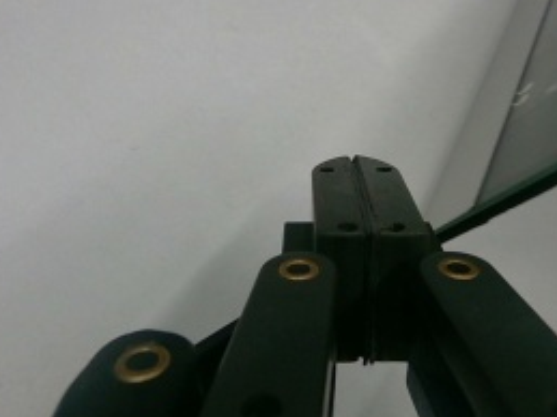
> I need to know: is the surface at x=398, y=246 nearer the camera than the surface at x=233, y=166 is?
Yes.
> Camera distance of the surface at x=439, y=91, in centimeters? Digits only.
17.5
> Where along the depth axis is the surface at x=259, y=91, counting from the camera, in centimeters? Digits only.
16.6
